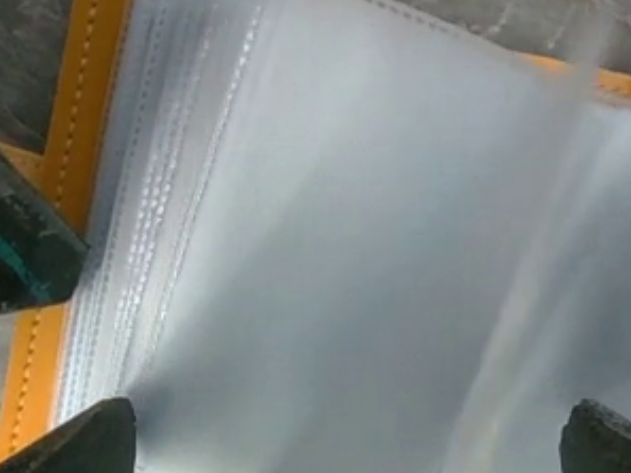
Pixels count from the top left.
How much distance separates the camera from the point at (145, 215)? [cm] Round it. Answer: 15 cm
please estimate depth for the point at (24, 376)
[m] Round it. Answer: 0.16 m
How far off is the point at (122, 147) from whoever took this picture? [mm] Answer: 153 mm
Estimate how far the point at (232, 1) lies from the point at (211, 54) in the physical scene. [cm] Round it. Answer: 1 cm
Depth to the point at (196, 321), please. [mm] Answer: 153 mm
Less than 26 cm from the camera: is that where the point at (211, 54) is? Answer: yes
